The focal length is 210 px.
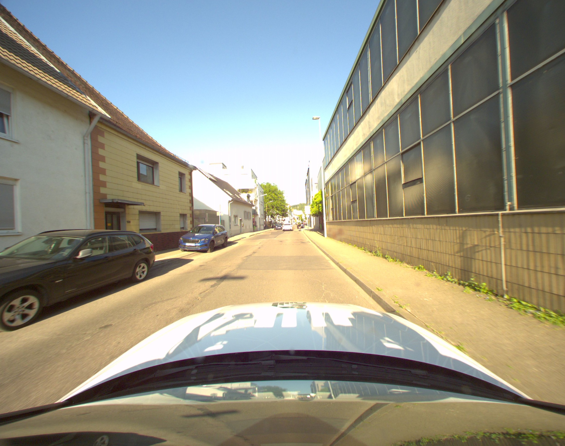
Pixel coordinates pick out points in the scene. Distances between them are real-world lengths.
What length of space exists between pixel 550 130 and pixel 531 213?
3.58 ft

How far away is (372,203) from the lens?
8.52 m

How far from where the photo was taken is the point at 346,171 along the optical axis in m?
11.9

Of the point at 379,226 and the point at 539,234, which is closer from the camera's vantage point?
the point at 539,234

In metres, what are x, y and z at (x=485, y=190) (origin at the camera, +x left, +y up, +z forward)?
(-3.49, 0.53, 3.70)

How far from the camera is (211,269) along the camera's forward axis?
7.78 metres

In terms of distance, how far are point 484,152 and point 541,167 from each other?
94 cm

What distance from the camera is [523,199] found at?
3173 mm

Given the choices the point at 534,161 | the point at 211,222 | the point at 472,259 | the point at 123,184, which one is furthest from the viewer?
the point at 211,222

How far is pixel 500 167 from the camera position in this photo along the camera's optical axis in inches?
135

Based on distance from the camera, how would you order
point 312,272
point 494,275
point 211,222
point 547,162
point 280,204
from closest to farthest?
point 547,162
point 494,275
point 312,272
point 211,222
point 280,204

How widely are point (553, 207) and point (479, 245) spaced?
1.16 m

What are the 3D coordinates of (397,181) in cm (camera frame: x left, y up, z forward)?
(-346, 124, 658)

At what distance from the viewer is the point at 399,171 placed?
6.50 m

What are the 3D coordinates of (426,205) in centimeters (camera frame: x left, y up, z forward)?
(-352, 40, 534)

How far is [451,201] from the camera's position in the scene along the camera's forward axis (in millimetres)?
4502

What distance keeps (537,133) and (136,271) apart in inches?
350

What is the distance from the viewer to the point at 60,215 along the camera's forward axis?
7446mm

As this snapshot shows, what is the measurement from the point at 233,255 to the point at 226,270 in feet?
12.1

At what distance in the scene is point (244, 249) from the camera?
13.3 meters

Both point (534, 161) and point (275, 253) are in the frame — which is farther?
point (275, 253)

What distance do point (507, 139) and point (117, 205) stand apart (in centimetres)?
1200

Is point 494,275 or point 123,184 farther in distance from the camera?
point 123,184
